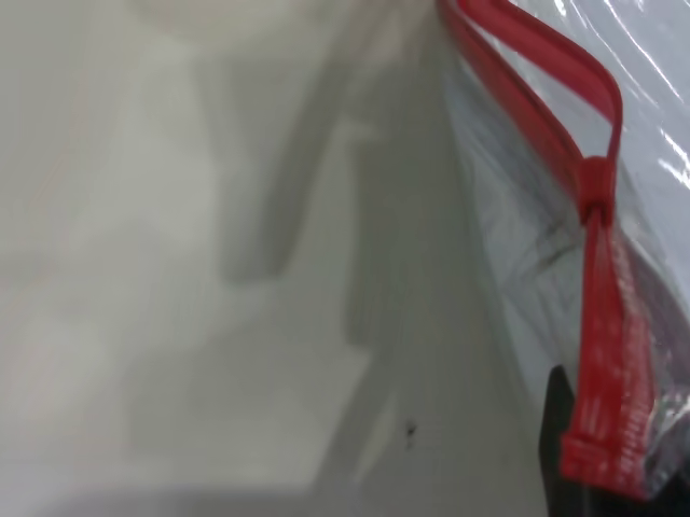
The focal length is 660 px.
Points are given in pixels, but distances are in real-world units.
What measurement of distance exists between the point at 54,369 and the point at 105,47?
10.4 cm

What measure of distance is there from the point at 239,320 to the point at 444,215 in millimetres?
76

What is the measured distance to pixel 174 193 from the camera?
0.200 meters

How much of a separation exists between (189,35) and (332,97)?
0.170 ft

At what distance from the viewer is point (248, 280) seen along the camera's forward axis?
19.5 cm

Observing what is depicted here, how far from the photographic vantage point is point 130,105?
0.208 m

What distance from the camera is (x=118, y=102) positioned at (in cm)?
20.7

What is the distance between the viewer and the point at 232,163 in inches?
8.17

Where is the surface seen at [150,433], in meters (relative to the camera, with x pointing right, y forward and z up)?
(-0.053, 0.176, -0.044)

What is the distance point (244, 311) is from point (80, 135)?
74 mm

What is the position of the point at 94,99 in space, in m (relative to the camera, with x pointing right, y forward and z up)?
(-0.080, 0.206, 0.052)

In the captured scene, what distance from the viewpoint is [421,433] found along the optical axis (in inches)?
7.51

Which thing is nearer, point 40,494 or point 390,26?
point 40,494

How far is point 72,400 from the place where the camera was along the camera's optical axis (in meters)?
0.175

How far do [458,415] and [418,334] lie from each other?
0.087 ft

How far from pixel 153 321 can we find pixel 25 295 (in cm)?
3.5

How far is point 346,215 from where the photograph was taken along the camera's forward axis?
21.0cm

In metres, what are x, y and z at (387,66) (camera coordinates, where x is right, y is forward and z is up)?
(0.012, 0.235, 0.071)

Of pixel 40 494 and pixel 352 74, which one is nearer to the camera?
pixel 40 494

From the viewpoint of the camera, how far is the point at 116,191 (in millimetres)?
197
